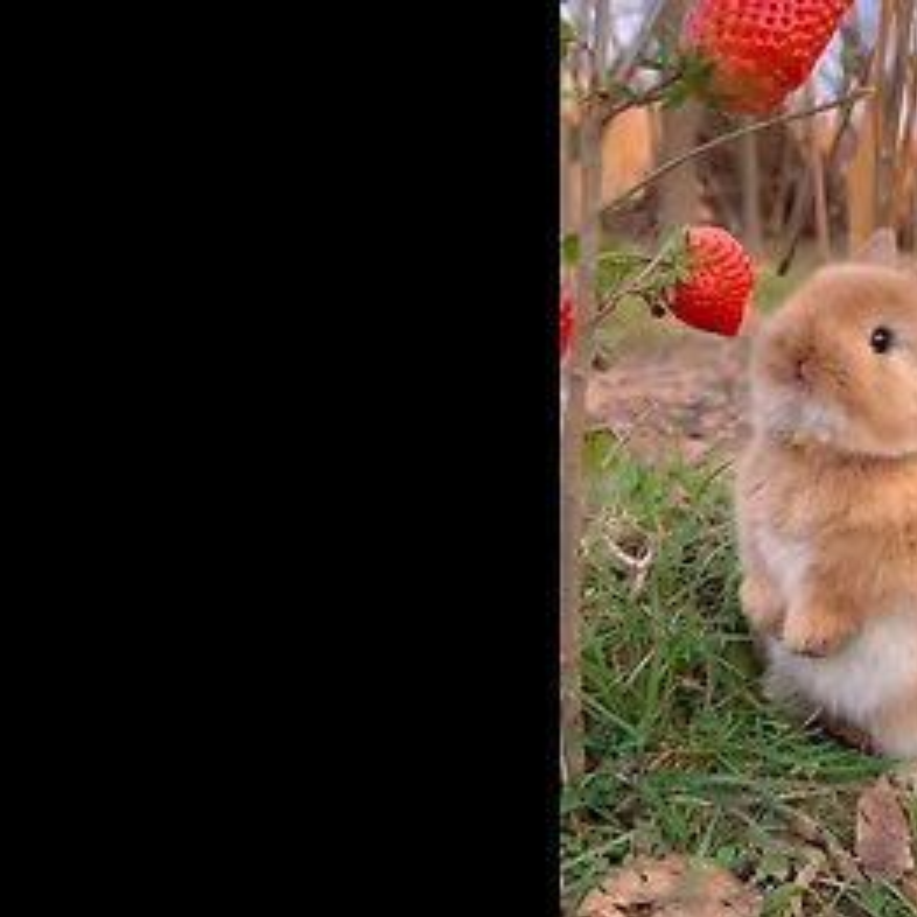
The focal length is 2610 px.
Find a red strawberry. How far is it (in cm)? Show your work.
Location: (715, 285)
Edges: (715, 334), (719, 229)
Size in pixels = √((719 - 715)² + (334 - 229)²) = 105 px
Actual size ≈ 3.2 cm
Distance = focal length · actual size / size in pixels = 2610 · 3.2 / 105 = 79.5 cm
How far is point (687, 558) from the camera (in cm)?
85.1
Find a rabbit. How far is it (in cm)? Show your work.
Location: (876, 519)
Edges: (834, 267), (911, 785)
Size in pixels = √((911 - 834)² + (785 - 267)²) = 524 px
Actual size ≈ 16.6 cm
Distance = focal length · actual size / size in pixels = 2610 · 16.6 / 524 = 82.7 cm
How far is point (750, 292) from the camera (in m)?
0.79
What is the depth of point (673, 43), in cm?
76.6
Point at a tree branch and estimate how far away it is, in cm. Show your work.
Location: (726, 141)
Edges: (600, 208), (862, 89)
Size in pixels = √((862 - 600)² + (208 - 89)²) = 288 px
Actual size ≈ 8.6 cm
Distance = focal length · actual size / size in pixels = 2610 · 8.6 / 288 = 77.9 cm
